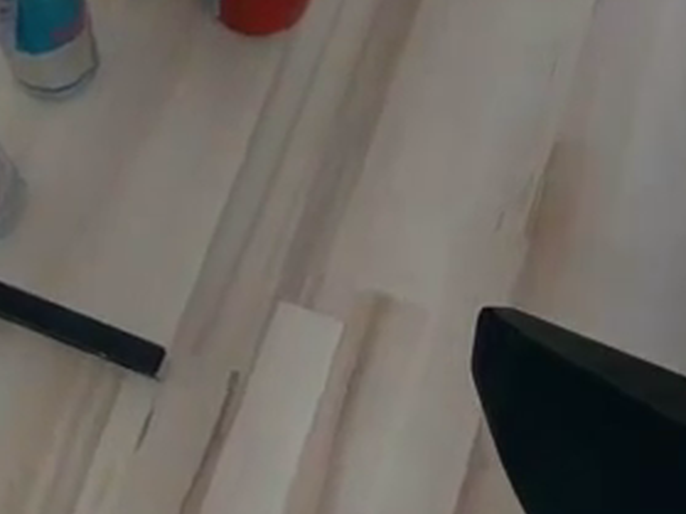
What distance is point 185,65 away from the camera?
46.4 centimetres

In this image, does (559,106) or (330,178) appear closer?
(330,178)

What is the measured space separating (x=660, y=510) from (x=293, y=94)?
46.1 centimetres

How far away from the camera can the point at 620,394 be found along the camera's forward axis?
3.48 inches

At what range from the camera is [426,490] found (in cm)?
49.1

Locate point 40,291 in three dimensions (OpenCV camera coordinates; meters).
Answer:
(-0.167, 0.020, 0.422)

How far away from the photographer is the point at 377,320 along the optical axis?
0.50m

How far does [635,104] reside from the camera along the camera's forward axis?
1.861ft

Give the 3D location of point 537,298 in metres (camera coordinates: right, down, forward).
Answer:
(0.115, 0.025, 0.527)

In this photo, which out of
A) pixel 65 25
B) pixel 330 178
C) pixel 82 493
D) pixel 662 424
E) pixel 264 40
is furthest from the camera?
pixel 330 178

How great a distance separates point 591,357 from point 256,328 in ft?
1.31

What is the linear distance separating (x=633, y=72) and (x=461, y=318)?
208 mm

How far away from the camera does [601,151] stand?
1.823ft

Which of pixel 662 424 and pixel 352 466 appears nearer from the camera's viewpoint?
pixel 662 424

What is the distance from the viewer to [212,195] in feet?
1.49

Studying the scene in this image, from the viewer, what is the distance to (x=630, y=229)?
549 mm

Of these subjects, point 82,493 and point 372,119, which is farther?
point 372,119

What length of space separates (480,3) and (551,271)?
0.610 ft

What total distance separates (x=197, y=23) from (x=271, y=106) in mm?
76

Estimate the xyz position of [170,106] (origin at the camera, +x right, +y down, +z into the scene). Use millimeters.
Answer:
(-101, -89, 458)

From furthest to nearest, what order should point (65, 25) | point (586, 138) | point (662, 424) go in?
point (586, 138) → point (65, 25) → point (662, 424)

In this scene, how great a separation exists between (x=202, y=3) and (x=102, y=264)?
0.565 feet

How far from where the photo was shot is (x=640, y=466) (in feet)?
0.28
